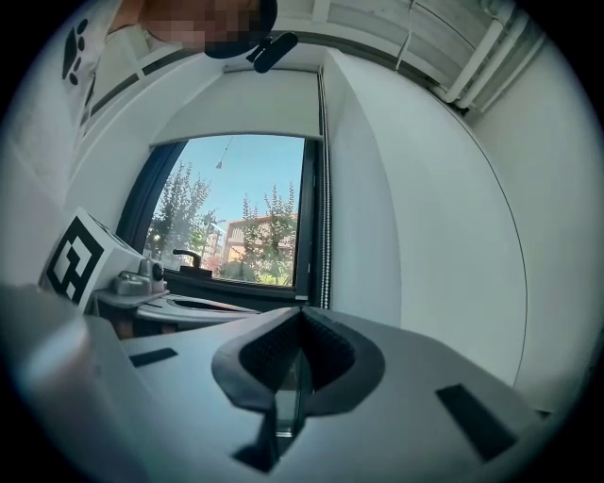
* **measured depth of the spot at (x=240, y=280):** 387 millimetres
* **true distance the spot at (x=201, y=228) to the spot at (x=240, y=280):** 210 millimetres
* **depth of the spot at (x=201, y=228):** 402 millimetres
* **deeper object, the spot at (x=372, y=263) vs the spot at (x=342, y=242):** the spot at (x=342, y=242)
* **camera depth of the spot at (x=195, y=219):** 405 millimetres
* **the spot at (x=374, y=313) depth value:** 146 millimetres
* **the spot at (x=200, y=236) observed depth:** 398 millimetres
